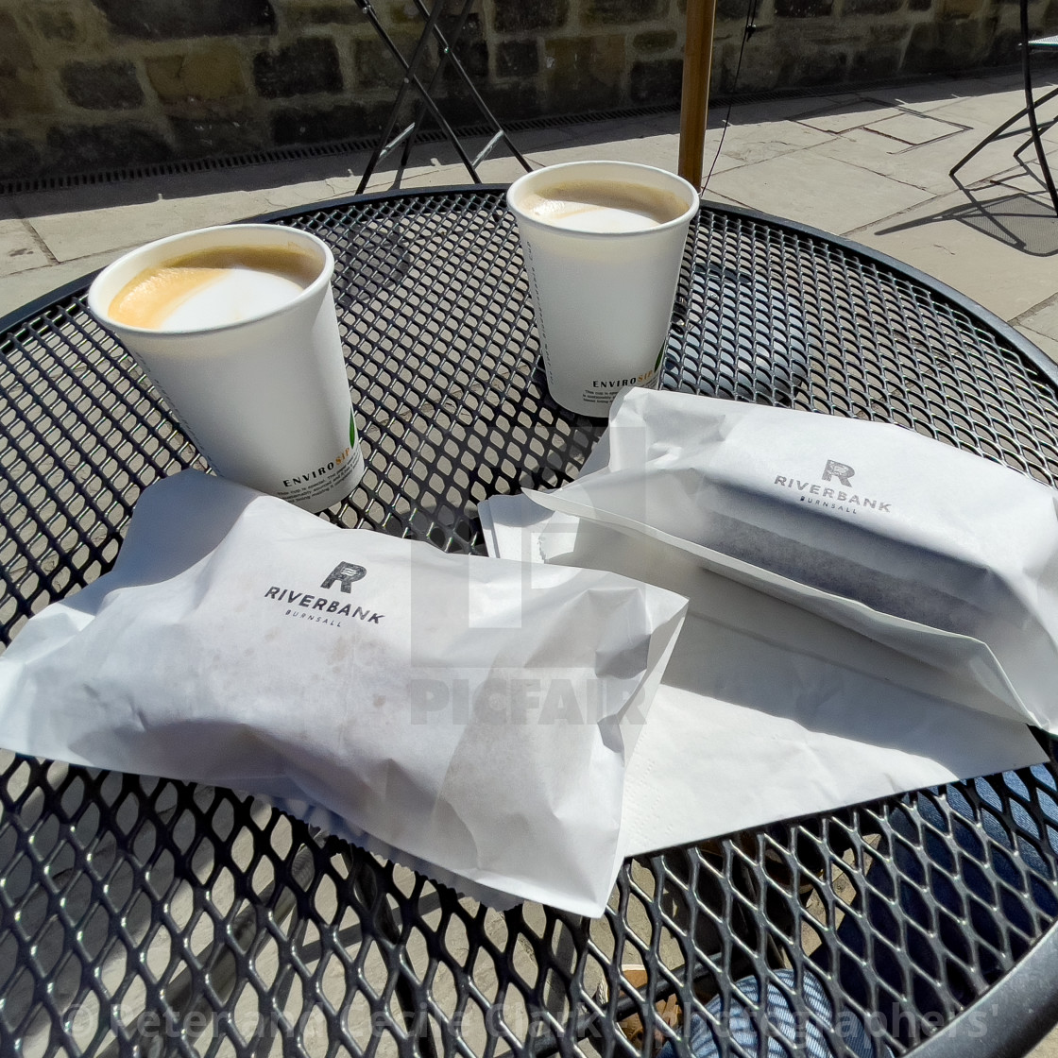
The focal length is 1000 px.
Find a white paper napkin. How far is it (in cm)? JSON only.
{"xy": [769, 657], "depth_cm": 32.7}
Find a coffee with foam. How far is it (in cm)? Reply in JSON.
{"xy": [214, 288], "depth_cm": 35.7}
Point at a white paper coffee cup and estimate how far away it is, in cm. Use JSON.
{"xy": [253, 372], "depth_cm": 33.7}
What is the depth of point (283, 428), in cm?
35.7
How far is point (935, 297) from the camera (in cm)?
49.7
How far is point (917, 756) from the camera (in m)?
0.30
